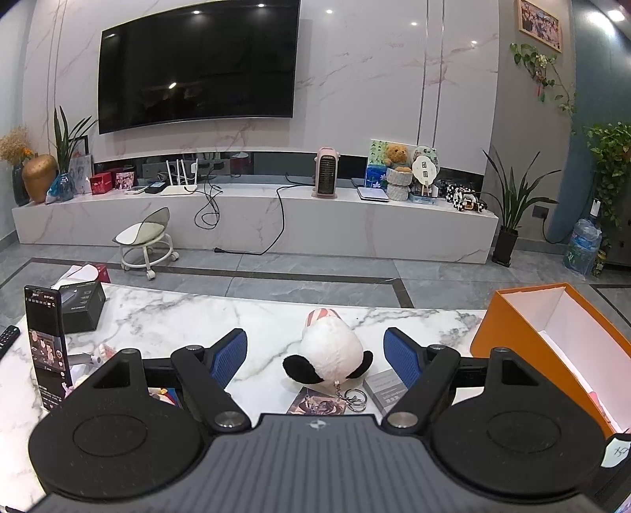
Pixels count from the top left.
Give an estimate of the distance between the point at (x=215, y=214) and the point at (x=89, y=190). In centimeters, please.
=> 102.5 centimeters
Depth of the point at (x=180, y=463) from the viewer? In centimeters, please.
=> 4.3 centimeters
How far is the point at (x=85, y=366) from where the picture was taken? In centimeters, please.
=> 31.1 centimeters
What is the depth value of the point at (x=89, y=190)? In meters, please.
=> 1.480 meters
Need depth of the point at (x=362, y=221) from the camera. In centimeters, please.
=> 145.0 centimeters
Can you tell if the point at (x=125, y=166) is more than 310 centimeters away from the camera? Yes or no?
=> no
